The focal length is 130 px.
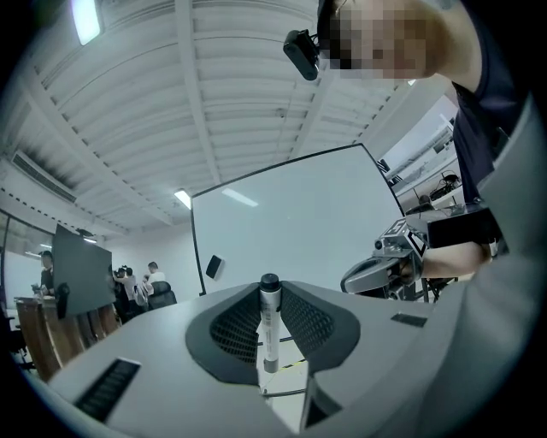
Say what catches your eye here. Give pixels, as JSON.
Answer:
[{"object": "marker", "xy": [268, 338]}]

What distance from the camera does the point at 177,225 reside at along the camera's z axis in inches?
132.74

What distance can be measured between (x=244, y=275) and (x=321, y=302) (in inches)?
23.09

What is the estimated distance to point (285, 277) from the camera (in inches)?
21.99

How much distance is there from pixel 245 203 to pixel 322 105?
1.778 m

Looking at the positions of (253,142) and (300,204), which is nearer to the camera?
(300,204)

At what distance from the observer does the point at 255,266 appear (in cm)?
58.7

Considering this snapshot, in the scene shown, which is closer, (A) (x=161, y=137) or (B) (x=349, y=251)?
(B) (x=349, y=251)

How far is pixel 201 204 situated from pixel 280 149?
2.013 metres

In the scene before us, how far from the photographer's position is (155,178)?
1.790 m

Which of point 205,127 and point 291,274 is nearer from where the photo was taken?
point 291,274

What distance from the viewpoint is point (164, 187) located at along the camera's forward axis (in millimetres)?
2104

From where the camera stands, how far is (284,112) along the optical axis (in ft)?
4.978

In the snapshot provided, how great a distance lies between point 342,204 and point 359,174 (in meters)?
0.233

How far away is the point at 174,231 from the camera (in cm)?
330.1

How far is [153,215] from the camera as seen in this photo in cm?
242.6

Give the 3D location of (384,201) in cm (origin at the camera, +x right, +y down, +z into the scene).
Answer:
(64.1, -8.7, 59.1)

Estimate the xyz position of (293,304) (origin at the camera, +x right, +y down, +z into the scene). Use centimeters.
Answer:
(1.7, 6.5, 8.5)
